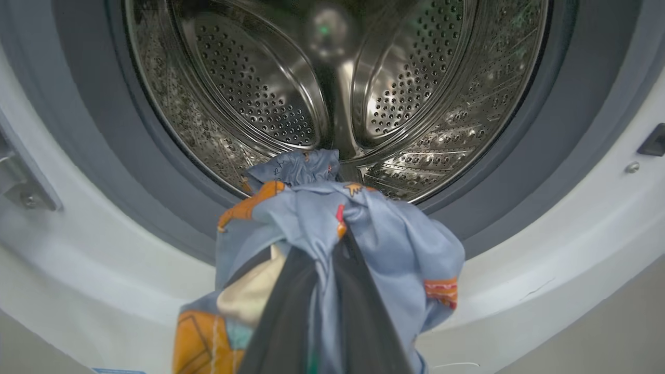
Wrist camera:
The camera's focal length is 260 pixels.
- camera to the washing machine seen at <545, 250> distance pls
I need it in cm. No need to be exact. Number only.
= 20
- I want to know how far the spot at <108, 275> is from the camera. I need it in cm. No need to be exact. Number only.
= 18
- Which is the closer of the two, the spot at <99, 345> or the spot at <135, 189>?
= spot at <135, 189>
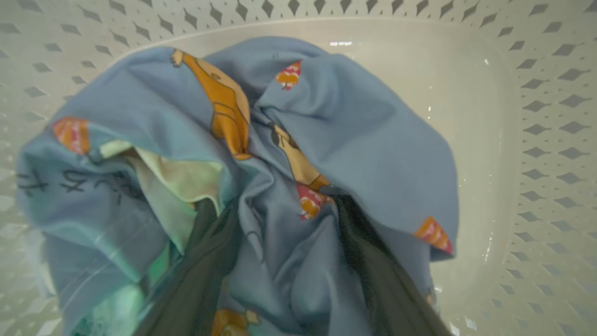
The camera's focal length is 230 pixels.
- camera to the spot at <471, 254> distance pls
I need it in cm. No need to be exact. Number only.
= 13
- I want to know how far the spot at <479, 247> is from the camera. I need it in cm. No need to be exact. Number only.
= 13
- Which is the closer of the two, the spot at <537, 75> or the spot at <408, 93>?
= spot at <537, 75>
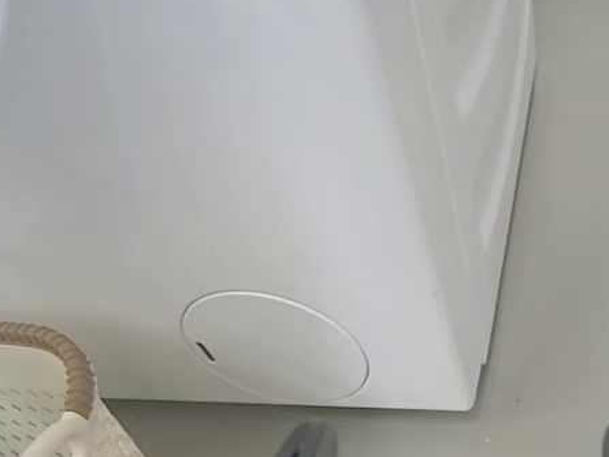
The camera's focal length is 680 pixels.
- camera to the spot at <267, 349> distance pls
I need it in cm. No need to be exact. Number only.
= 36
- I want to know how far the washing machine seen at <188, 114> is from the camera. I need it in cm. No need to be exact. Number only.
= 26
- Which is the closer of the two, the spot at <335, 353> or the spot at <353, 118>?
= spot at <353, 118>
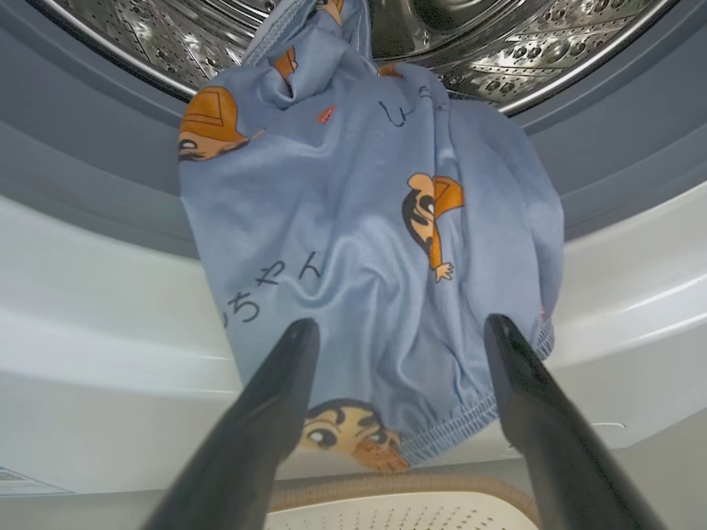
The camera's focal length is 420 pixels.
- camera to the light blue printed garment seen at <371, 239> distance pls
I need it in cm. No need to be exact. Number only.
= 12
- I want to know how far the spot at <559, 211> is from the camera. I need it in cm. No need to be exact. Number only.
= 13
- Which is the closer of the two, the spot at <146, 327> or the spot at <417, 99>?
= spot at <417, 99>
